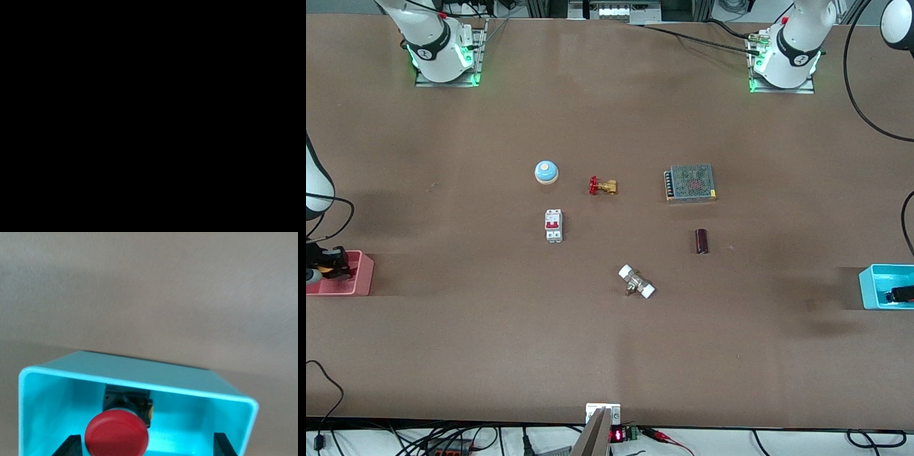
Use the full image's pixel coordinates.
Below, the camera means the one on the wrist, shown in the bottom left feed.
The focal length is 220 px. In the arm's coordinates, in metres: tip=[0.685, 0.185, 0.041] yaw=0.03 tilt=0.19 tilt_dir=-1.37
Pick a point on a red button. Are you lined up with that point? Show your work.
Red button: pixel (117, 437)
Spot straight below the gripper: (150, 407)
Offset right in the picture ≈ -0.016 m
Offset up in the picture ≈ 0.025 m (measured in the arm's xy plane; from this camera angle, the point appears below the landing spot)
Picture right, in the arm's axes = (cos(yaw), sin(yaw)) = (cos(0.03), sin(0.03)) = (1.000, 0.030)
Picture up, in the arm's axes = (-sin(yaw), cos(yaw)) = (-0.030, 1.000)
Move = offset right * picture right + offset up * picture up = -0.016 * (1.000, 0.030) + 0.025 * (-0.030, 1.000) = (-0.017, 0.025) m
Goal = tip + move = (0.685, 0.185) + (-0.017, 0.025) = (0.668, 0.210) m
Length of the move = sqrt((-0.017)^2 + 0.025^2) = 0.030 m
Lined up (within 0.02 m)? 0.030 >= 0.02, so no
